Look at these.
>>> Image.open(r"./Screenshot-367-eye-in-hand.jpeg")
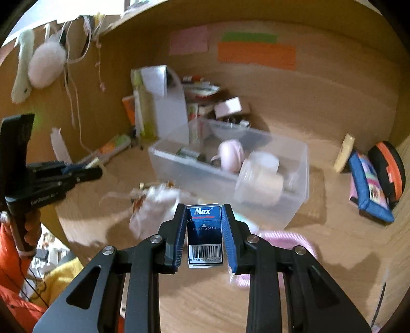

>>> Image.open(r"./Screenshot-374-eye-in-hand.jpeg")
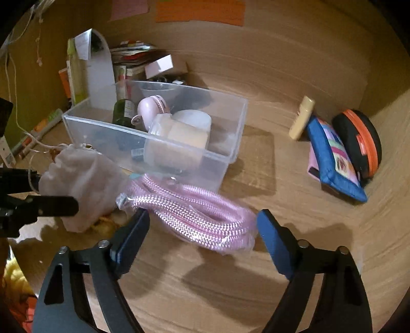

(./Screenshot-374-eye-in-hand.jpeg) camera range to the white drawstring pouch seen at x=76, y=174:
10.5 cm.
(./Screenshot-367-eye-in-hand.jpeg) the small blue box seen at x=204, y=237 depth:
10.3 cm.
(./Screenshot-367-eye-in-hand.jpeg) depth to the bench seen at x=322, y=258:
15.2 cm.
